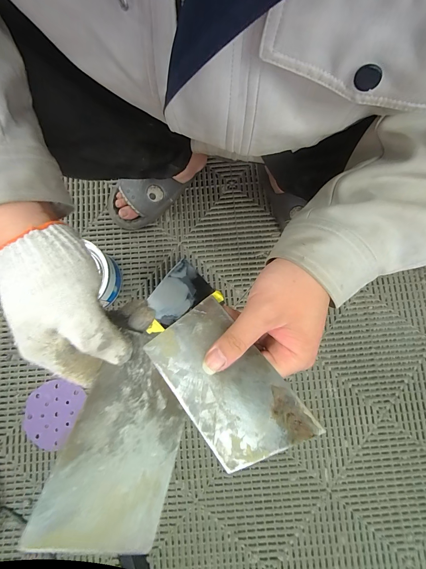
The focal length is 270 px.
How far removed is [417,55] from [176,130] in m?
0.17

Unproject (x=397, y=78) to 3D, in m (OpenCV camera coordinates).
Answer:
(0.098, -0.109, 0.144)

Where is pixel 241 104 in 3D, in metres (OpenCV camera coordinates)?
(0.020, -0.123, 0.187)

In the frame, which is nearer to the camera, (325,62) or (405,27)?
(405,27)

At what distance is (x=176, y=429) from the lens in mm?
204

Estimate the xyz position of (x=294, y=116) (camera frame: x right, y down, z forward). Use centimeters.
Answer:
(6.2, -12.6, 20.5)

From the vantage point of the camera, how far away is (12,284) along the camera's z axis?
18.1cm

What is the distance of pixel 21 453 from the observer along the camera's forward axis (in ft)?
1.87

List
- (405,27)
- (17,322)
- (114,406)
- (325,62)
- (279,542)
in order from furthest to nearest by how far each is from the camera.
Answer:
(279,542) → (114,406) → (17,322) → (325,62) → (405,27)

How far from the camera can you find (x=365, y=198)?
217 millimetres

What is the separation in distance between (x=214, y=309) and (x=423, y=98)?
0.629 feet

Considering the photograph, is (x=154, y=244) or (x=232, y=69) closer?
(x=232, y=69)

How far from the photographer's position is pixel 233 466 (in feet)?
0.64

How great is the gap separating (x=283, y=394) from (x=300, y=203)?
463 mm

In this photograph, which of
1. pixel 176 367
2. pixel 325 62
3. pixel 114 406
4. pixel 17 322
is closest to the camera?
pixel 325 62

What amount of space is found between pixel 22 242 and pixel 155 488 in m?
0.19

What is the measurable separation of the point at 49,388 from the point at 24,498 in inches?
8.17

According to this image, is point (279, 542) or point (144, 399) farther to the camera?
point (279, 542)

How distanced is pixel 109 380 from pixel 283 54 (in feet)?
0.79

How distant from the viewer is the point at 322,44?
0.14 meters

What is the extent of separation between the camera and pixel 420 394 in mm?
574

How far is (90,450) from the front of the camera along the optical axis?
0.18 metres

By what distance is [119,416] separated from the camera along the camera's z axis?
0.651ft
